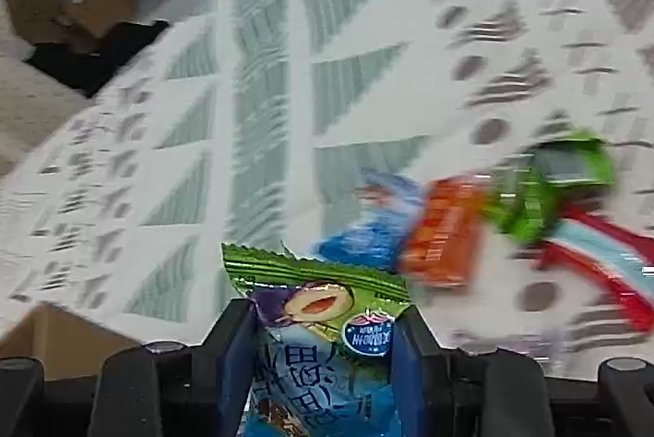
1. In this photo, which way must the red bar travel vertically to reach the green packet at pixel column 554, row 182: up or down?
up
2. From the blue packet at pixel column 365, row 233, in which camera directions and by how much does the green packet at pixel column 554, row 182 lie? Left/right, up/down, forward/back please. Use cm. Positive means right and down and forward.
[+7.4, -2.5, -4.7]
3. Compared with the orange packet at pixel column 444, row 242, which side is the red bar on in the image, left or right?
right
